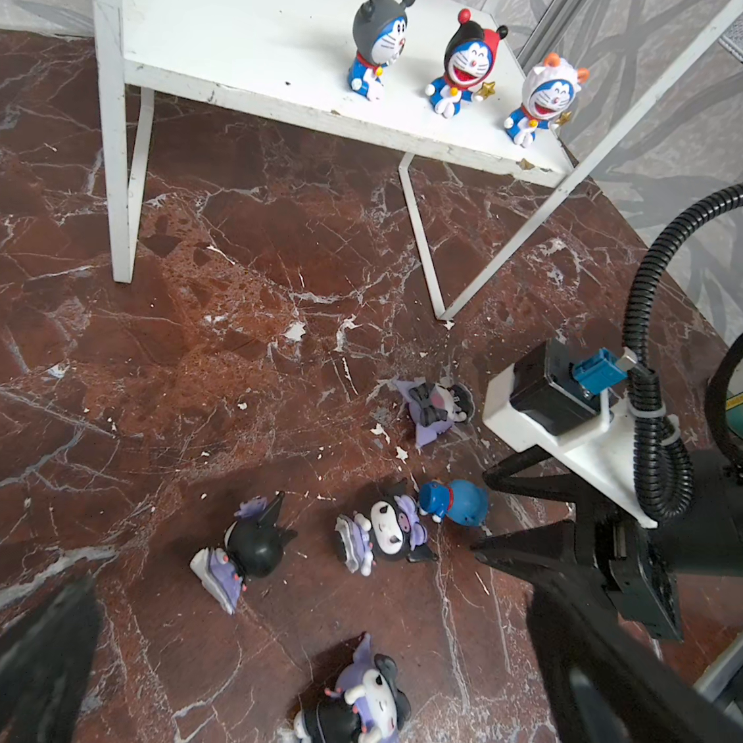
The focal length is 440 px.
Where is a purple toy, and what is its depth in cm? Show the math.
Pixel: (252, 550)
Opposite edges: (228, 528), (273, 570)
Apparent size = sqrt((273 - 228)^2 + (570 - 528)^2) = 62 px
True size ≈ 3.3 cm
Depth = focal length * true size / apparent size = 440 * 3.3 / 62 = 23.4 cm
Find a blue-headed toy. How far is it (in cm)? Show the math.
Pixel: (379, 23)
Opposite edges: (353, 24), (404, 36)
Apparent size = sqrt((404 - 353)^2 + (36 - 24)^2) = 52 px
True size ≈ 2.8 cm
Depth = focal length * true size / apparent size = 440 * 2.8 / 52 = 23.7 cm
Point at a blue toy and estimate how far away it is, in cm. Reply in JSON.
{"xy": [458, 500], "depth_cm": 31.4}
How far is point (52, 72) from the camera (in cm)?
42.2
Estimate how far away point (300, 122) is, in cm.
24.4
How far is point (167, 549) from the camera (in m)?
0.264
